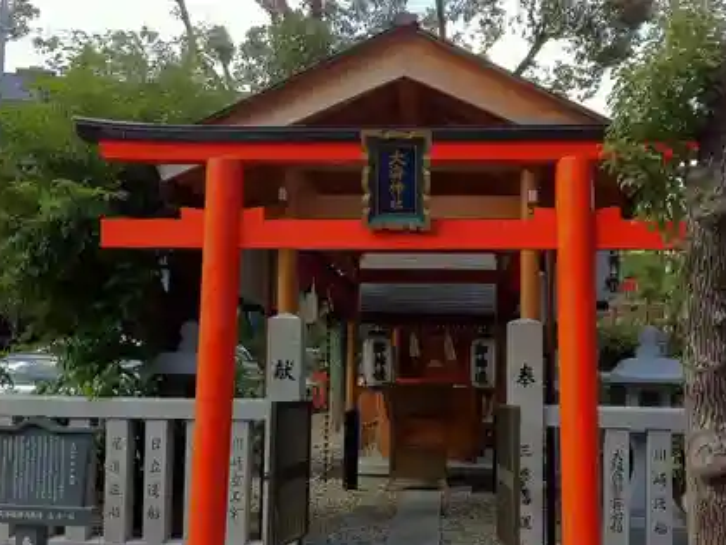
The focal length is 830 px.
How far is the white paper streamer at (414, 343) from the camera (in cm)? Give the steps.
Edges: (414, 332), (414, 358)
True size ≈ 38.8 cm
Size in the image = 358 − 332 = 26 px
Depth = focal length × true size ÷ size in the image = 830 × 38.8 ÷ 26 = 1238.6 cm
